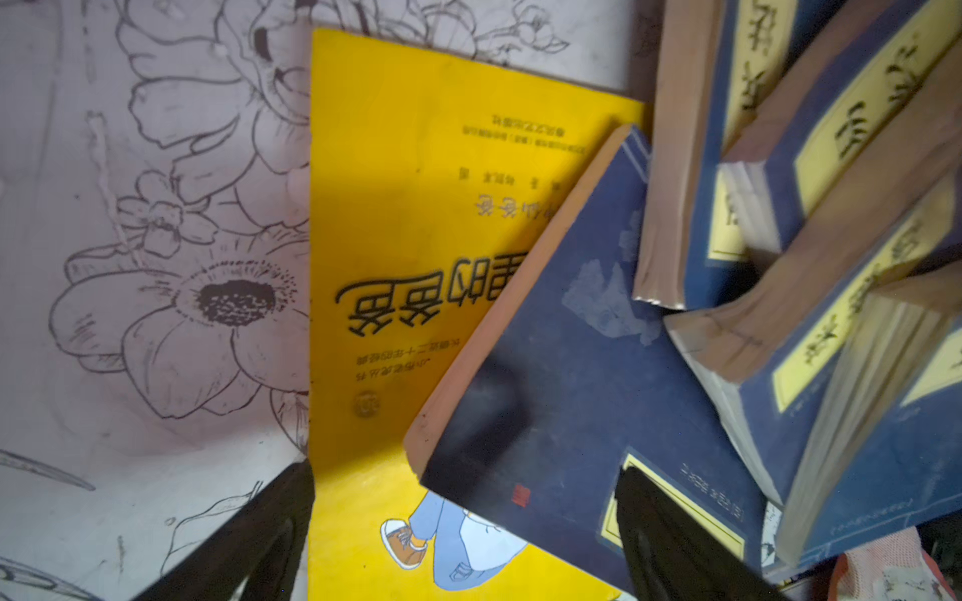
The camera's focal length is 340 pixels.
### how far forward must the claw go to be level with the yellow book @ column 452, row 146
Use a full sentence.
The forward distance from the fingertips along the approach axis to the yellow book @ column 452, row 146 is 0.053 meters.

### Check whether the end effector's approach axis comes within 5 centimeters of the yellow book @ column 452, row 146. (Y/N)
N

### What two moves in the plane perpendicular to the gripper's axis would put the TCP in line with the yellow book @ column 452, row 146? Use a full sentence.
The in-plane displacement from the gripper axis to the yellow book @ column 452, row 146 amounts to 0.004 meters left and 0.079 meters up.

